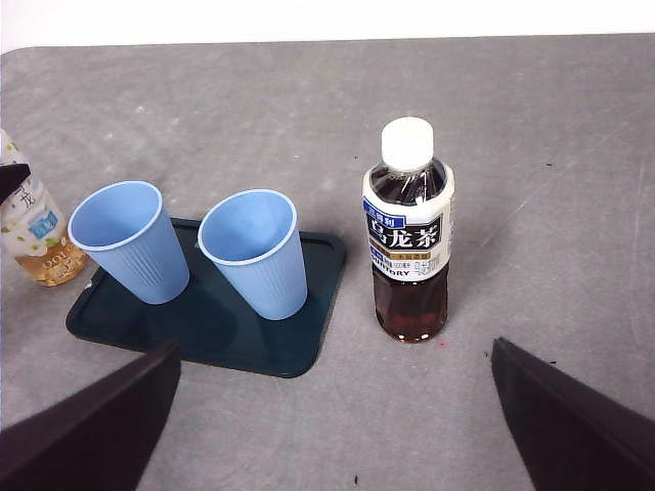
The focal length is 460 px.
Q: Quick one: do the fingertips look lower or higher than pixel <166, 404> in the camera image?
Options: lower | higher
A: higher
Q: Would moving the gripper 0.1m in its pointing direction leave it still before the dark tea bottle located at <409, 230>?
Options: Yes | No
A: Yes
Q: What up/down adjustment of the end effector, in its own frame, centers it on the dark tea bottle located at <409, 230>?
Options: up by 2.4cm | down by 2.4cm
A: down by 2.4cm
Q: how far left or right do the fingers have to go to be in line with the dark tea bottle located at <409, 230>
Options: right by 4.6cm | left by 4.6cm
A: right by 4.6cm
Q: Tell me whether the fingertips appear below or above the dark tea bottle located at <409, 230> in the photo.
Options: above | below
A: below
